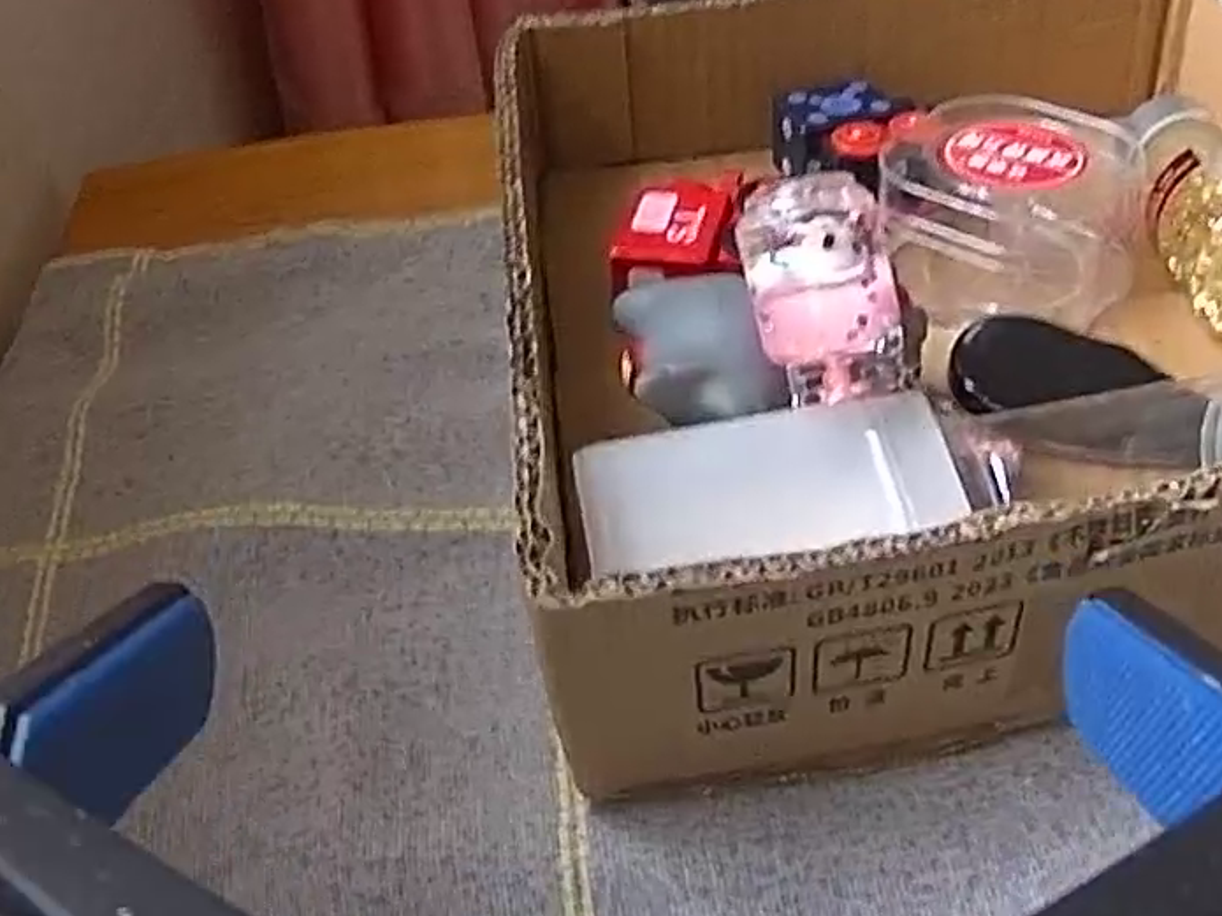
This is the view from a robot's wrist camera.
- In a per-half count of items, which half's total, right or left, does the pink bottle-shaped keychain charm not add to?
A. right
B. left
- B
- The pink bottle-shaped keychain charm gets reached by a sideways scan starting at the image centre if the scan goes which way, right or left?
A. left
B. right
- B
